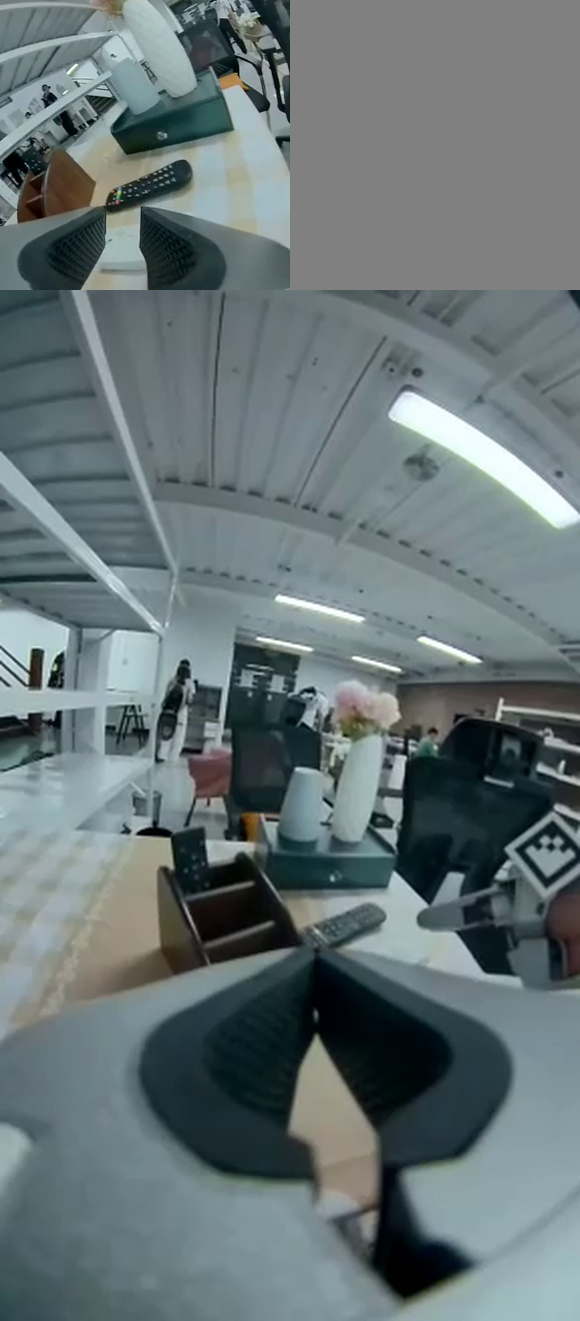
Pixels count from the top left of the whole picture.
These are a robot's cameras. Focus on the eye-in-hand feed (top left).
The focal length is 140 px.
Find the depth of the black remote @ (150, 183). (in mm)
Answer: 216
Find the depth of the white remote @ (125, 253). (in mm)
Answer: 144
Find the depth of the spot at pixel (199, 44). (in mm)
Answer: 961
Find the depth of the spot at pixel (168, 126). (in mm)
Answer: 270
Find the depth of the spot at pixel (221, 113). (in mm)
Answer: 223
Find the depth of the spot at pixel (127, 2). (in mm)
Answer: 192
